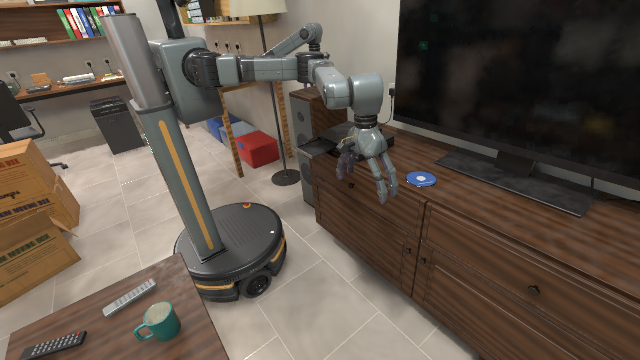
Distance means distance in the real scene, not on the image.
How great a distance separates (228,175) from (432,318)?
2.055m

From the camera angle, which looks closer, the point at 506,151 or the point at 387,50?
the point at 506,151

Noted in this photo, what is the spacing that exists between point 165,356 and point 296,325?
0.644 m

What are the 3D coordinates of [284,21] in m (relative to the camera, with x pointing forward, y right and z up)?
(2.155, -0.276, 1.230)

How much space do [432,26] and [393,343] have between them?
52.11 inches

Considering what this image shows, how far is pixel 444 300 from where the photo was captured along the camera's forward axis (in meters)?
1.106

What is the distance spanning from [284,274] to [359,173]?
778mm

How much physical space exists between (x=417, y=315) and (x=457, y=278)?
430 mm

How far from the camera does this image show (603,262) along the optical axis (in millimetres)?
707

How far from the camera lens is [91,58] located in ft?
11.867

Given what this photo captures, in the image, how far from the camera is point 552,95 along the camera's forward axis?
84.7cm

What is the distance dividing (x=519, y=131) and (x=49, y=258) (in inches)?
99.81

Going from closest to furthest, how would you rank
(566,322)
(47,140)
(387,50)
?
(566,322), (387,50), (47,140)

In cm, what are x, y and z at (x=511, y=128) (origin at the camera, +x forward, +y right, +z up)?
(97.2, 67.0, 18.0)

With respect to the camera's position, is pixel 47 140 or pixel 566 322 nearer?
pixel 566 322

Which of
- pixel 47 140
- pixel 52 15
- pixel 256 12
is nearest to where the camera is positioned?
pixel 256 12

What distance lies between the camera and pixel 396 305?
138.2 cm

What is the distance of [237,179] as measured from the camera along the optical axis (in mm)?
2565

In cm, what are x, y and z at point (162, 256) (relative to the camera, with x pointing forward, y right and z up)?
(180.2, -102.2, -49.7)

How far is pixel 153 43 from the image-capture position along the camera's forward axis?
1.006m

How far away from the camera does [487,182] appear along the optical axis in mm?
1030

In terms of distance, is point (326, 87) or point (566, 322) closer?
point (326, 87)

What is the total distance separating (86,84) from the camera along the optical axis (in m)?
3.186
